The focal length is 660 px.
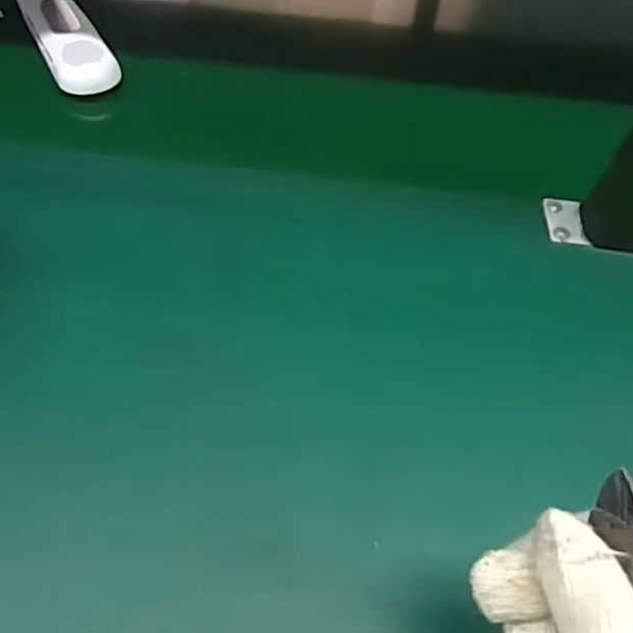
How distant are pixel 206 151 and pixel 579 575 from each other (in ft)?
1.22

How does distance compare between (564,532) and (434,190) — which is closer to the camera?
(564,532)

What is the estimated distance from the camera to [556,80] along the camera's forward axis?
1.34m

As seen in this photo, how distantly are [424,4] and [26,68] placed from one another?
92.3 cm

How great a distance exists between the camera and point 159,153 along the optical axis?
476mm

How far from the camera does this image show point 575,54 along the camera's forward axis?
1329 millimetres

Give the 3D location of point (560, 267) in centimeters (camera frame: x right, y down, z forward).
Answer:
(16.6, -3.6, 46.0)

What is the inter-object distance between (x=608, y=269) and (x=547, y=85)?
40.48 inches

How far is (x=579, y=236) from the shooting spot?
1.543 ft

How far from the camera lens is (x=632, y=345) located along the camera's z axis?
434mm

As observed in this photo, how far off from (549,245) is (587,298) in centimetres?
4.5

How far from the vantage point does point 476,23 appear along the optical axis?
8.156ft

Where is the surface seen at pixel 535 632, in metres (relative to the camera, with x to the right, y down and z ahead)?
(0.081, 0.116, 0.266)

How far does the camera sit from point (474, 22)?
2.51 meters

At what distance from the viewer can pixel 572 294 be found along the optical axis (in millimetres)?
451

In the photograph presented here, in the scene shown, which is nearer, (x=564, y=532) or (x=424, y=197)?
(x=564, y=532)

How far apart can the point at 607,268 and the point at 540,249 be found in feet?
0.15

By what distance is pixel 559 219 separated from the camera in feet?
1.57

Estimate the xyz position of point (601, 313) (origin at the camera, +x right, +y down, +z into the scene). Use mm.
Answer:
(186, -4, 445)

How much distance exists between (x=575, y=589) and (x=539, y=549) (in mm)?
17
